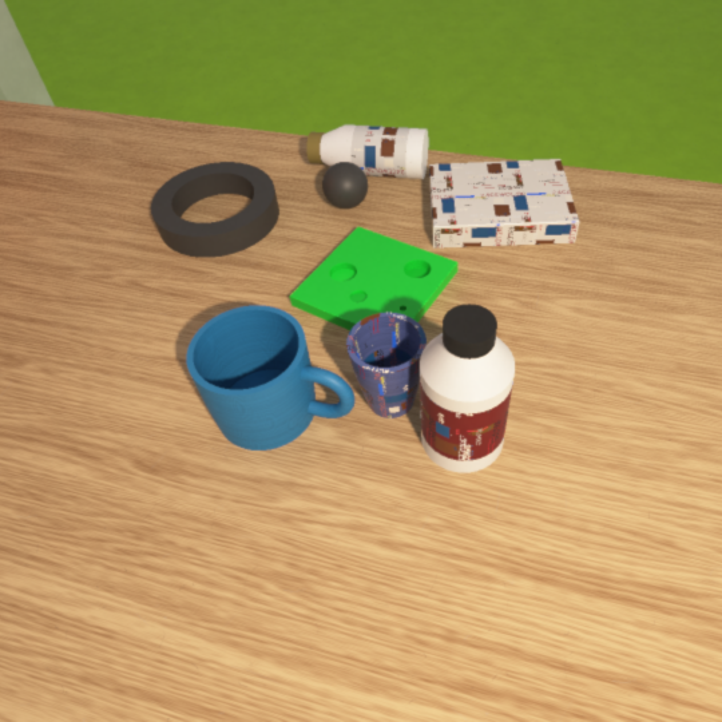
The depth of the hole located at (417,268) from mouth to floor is 0.9 cm.
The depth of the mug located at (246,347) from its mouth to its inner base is 6.2 cm.
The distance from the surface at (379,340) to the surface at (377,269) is 11.2 cm.
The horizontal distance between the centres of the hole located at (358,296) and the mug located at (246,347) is 11.9 cm.
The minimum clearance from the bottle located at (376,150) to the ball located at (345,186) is 1.2 cm.
